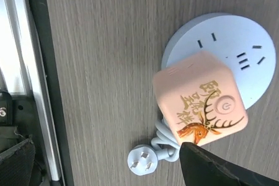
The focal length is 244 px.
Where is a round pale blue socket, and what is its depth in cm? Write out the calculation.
Location: (238, 41)
Edge pixels: (177, 31), (273, 75)
Size in pixels = √((273 - 177)² + (75 - 31)²) = 106 px
Real size ≈ 9.8 cm
Distance = focal length × real size / size in pixels = 244 × 9.8 / 106 = 22.6 cm
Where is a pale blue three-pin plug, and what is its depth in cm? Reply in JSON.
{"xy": [140, 160], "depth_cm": 28.9}
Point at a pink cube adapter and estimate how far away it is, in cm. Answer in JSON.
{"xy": [199, 97], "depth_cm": 17.7}
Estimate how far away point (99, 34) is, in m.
0.250
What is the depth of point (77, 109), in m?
0.291
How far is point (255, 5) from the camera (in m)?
0.227
